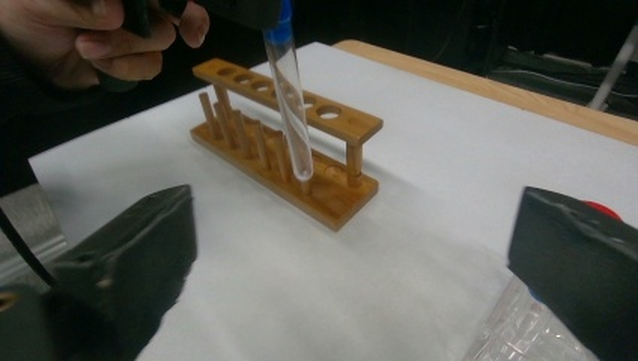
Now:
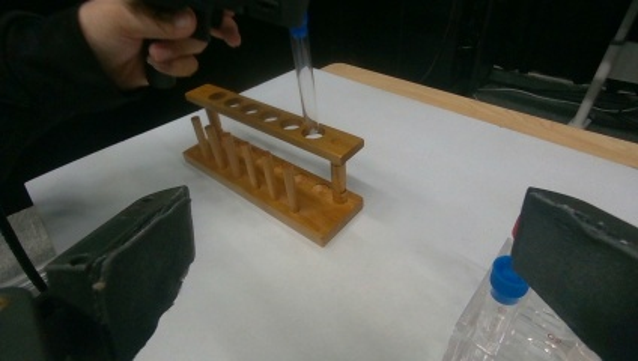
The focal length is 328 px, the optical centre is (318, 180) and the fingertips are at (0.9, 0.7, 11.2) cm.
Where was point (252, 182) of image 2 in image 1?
[262, 163]
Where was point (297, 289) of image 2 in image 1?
[309, 275]
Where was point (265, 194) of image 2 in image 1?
[276, 176]
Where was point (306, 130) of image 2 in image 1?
[321, 109]
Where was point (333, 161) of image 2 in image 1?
[349, 142]
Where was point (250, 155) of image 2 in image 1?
[261, 135]
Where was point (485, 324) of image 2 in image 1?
[516, 320]
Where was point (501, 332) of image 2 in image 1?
[535, 330]
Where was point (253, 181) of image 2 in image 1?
[264, 162]
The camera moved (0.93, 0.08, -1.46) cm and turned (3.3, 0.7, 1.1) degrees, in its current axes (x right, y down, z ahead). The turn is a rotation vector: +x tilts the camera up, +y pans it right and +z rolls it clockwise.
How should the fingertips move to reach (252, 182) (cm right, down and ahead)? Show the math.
In image 1: (262, 163)
Lens distortion: small
Without the rotation = (262, 163) rotated by (-3.3, -0.7, -1.1) degrees = (258, 183)
Disparity in x = 258 - 252 = 6 px, too small to triangulate
Estimated depth ~ 35.3 cm
Right of the camera = (x - centre x) * depth / focal length = (252 - 318) * 35.3 / 328 = -7.1 cm
Down from the camera = (y - centre y) * depth / focal length = (182 - 180) * 35.3 / 328 = 0.2 cm
Offset = (right, down, depth) - fingertips = (-7.1, 0.2, 35.3) - (0.9, 0.7, 11.2) = (-8.0, -0.5, 24.1) cm
Between the fingers? no
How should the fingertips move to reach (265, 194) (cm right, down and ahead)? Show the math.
In image 1: (276, 176)
Lens distortion: small
Without the rotation = (276, 176) rotated by (-3.3, -0.7, -1.1) degrees = (272, 196)
Disparity in x = 272 - 265 = 7 px, too small to triangulate
Estimated depth ~ 35.3 cm
Right of the camera = (x - centre x) * depth / focal length = (265 - 318) * 35.3 / 328 = -5.7 cm
Down from the camera = (y - centre y) * depth / focal length = (194 - 180) * 35.3 / 328 = 1.5 cm
Offset = (right, down, depth) - fingertips = (-5.7, 1.5, 35.3) - (0.9, 0.7, 11.2) = (-6.6, 0.8, 24.1) cm
Between the fingers? no
